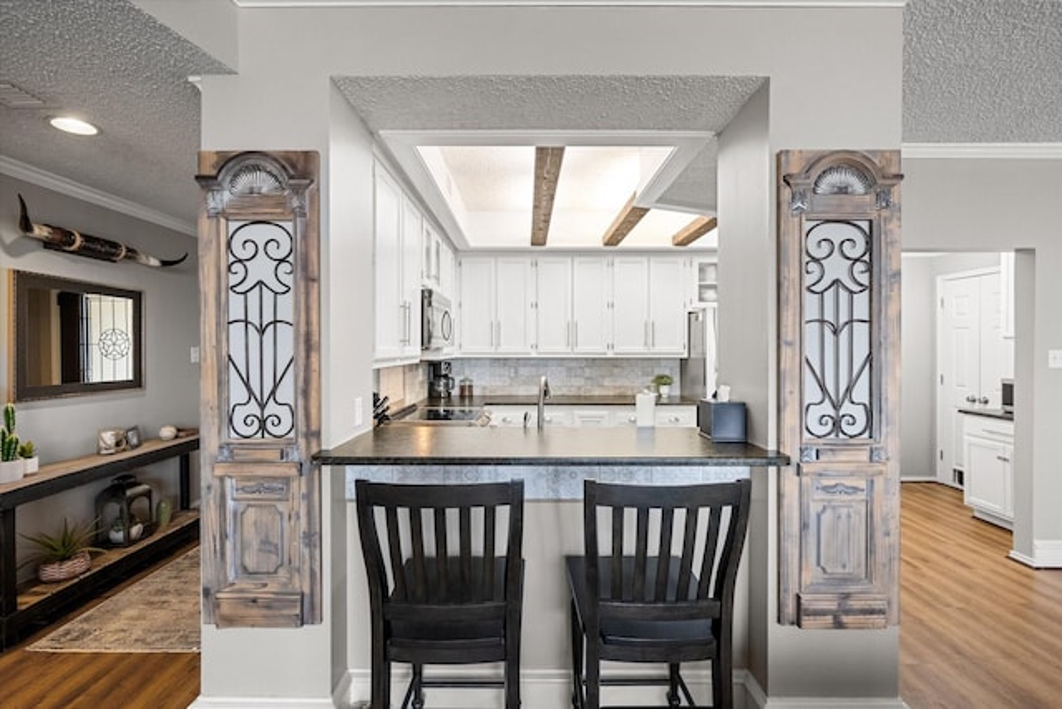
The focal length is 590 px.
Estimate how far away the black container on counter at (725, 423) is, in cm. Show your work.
Edge pixels: (697, 421), (748, 421)
True size ~ 19.3 cm
Size in pixels = 748 - 697 = 51 px
Distance from the camera = focal length * true size / size in pixels = 590 * 19.3 / 51 = 223.3 cm
